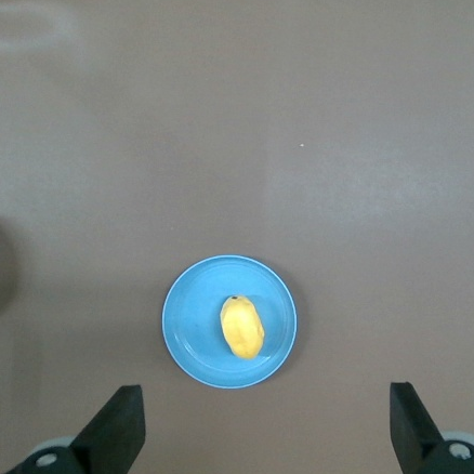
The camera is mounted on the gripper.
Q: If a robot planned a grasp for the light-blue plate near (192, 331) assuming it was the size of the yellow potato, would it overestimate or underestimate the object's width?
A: underestimate
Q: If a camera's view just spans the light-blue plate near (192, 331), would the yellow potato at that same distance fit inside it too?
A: yes
